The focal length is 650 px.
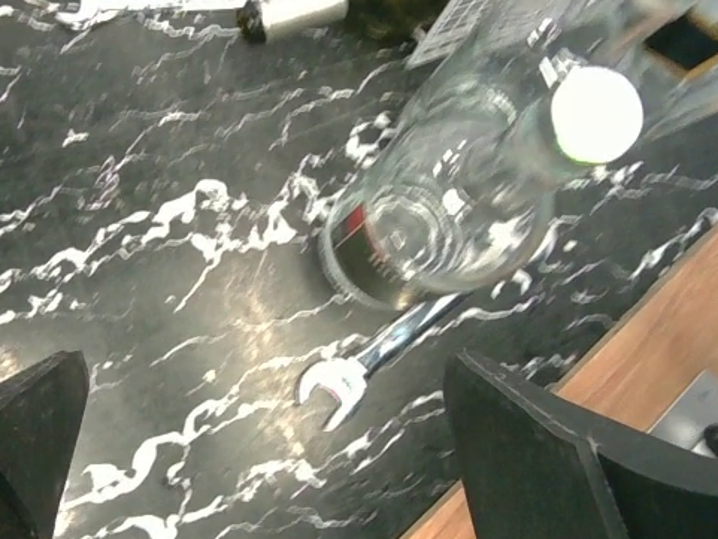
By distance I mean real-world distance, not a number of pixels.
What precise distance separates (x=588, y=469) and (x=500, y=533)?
3.7 centimetres

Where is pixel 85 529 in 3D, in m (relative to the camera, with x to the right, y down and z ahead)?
(-0.169, 0.162, 0.379)

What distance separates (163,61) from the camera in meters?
0.439

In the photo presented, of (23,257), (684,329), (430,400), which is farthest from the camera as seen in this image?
(684,329)

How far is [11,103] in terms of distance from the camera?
40.6 centimetres

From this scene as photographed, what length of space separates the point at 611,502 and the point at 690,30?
0.356 metres

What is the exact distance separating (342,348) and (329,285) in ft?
0.144

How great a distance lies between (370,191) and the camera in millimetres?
347

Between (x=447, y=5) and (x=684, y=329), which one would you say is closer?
(x=447, y=5)

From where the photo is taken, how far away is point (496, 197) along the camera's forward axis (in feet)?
0.945

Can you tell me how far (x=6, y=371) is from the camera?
380 millimetres

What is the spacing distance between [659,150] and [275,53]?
30.9cm

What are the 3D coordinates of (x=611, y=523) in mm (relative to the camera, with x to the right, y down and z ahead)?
(30, 31, 82)

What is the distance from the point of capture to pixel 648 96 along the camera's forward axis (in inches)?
16.46

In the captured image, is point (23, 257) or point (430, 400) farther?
point (430, 400)

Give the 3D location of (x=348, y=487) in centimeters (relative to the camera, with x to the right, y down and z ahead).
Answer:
(-0.8, 14.5, 43.0)

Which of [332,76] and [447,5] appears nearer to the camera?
[447,5]

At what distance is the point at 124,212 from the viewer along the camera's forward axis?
1.365ft

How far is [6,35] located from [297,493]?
0.365m

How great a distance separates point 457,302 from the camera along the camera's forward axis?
47.0 centimetres

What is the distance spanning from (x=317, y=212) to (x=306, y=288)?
0.178ft

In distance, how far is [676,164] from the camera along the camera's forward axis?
542mm

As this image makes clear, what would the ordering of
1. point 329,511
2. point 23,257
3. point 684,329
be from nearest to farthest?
point 23,257
point 329,511
point 684,329
